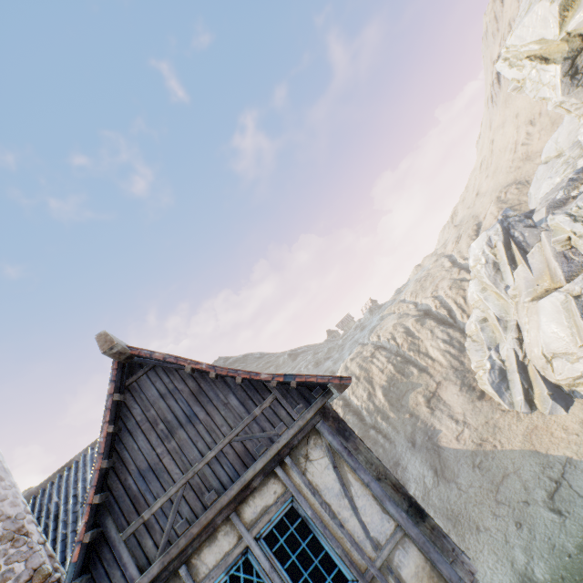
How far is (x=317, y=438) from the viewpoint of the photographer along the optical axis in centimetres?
478

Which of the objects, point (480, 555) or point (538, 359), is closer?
point (480, 555)

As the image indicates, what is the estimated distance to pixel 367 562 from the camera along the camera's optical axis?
13.3 feet

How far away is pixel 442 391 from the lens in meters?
29.0

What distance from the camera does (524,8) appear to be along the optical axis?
71.7 ft

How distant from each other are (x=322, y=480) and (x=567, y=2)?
30.0 metres

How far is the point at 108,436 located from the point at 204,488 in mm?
1620

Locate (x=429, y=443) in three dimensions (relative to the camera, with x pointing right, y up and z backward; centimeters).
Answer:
(1215, -1336, -2567)

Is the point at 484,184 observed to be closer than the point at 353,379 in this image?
No

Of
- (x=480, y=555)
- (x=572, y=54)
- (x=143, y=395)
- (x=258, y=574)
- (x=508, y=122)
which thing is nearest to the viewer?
(x=258, y=574)

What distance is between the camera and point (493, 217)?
40.4 m

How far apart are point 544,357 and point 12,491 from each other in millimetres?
27812

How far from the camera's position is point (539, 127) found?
41.5m

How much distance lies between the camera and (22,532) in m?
3.94

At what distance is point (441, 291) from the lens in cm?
4097

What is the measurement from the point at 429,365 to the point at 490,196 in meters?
32.8

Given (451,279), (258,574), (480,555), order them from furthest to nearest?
(451,279) > (480,555) > (258,574)

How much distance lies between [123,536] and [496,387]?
28069 millimetres

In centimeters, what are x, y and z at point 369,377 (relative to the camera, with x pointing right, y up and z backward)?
(1056, -1167, -3953)

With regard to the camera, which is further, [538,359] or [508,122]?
[508,122]

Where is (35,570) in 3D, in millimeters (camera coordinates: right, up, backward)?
(-3275, -3566, -3723)

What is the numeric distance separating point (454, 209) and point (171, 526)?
83448 millimetres

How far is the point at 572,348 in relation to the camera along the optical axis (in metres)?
19.2
